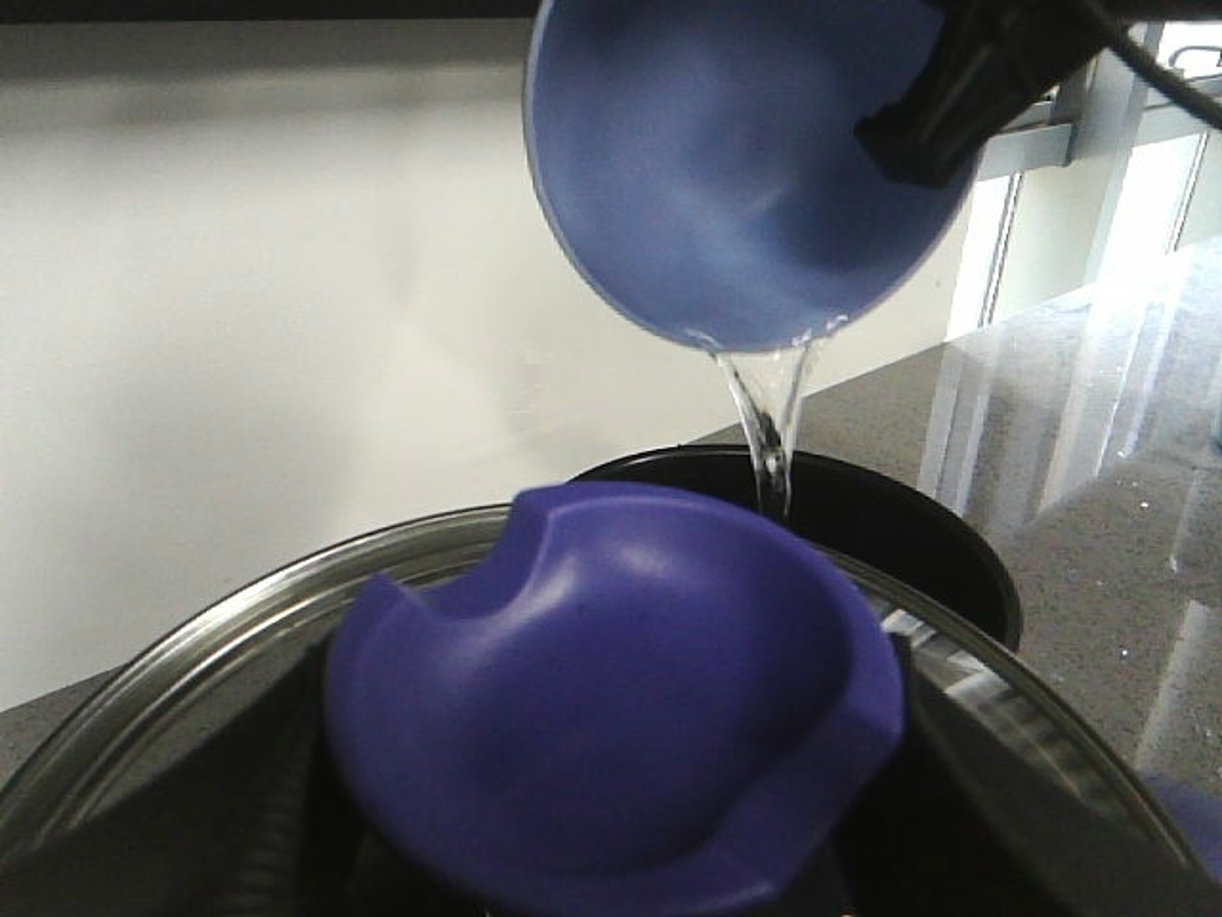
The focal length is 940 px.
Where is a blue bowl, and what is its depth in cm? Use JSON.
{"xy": [625, 721], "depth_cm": 10.6}
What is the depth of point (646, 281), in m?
0.301
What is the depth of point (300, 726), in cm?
9.6
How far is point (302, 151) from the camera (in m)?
0.427
